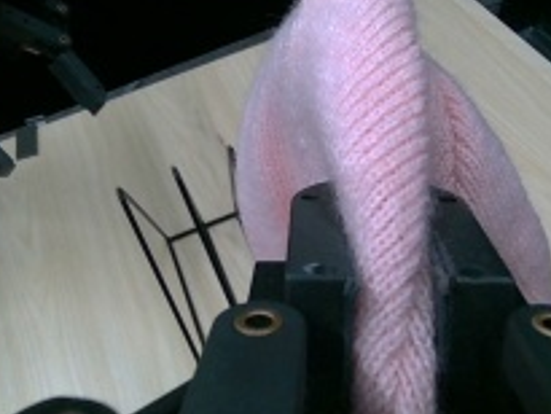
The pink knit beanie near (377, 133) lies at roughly 81 millimeters from the camera.
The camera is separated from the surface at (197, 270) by 488 millimeters.
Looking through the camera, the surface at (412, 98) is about 81 millimeters away.
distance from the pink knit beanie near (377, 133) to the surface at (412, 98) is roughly 7 millimeters
